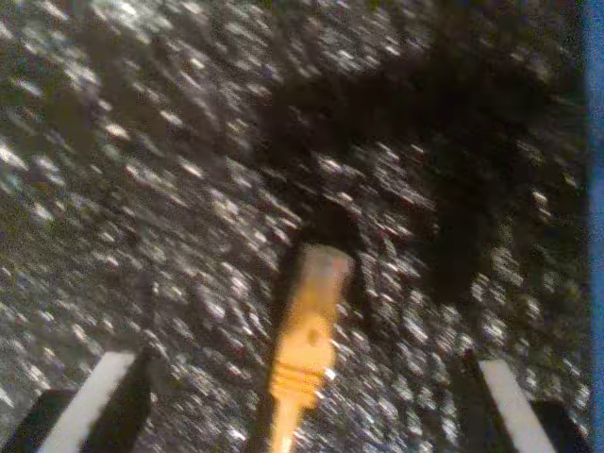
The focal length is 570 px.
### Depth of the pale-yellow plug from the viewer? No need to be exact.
about 138 mm

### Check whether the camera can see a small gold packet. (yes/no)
no

